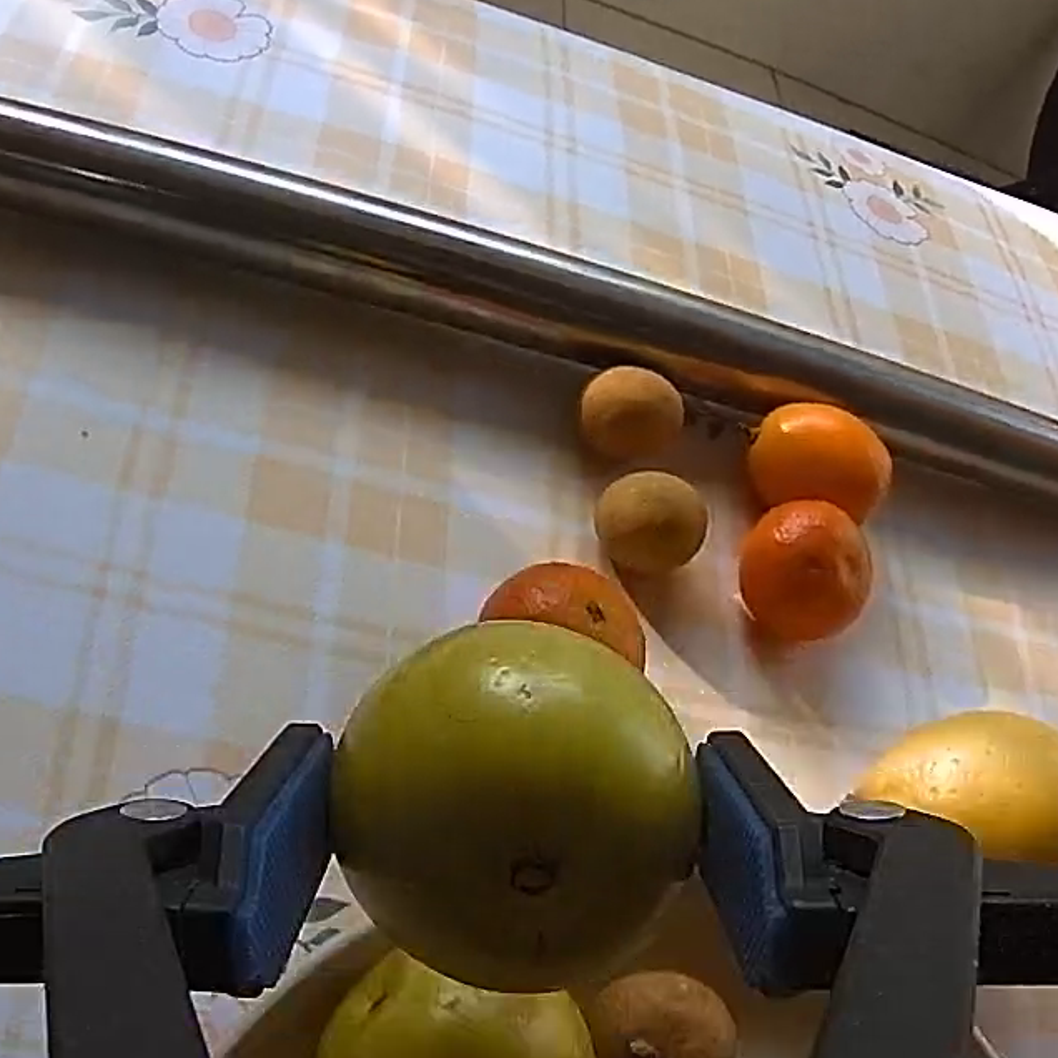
Prompt: A shout from the camera bounces off each object. Which of the green fruit at pixel [516, 781] or the small brown fruit at pixel [646, 518] sends its echo back quicker?
(A) the small brown fruit
(B) the green fruit
Response: B

Prompt: Suppose a sound pulse were emitted from the camera. Which would it hit later, the green fruit at pixel [516, 781] or the yellow-green fruit at pixel [406, 1037]?
(A) the green fruit
(B) the yellow-green fruit
Response: B

Prompt: Sorting items by how far they are from the camera, closest first, does the small brown fruit at pixel [646, 518] come after the yellow-green fruit at pixel [406, 1037]?
(A) no
(B) yes
Response: B

Prompt: If the camera image were flipped horizontally, on which side of the yellow-green fruit at pixel [406, 1037] would the small brown fruit at pixel [646, 518] appear, right or left?
(A) right
(B) left
Response: B

Prompt: Would sliding the small brown fruit at pixel [646, 518] a little rightward in the image bring it nearer to the yellow-green fruit at pixel [406, 1037]?
(A) no
(B) yes
Response: A

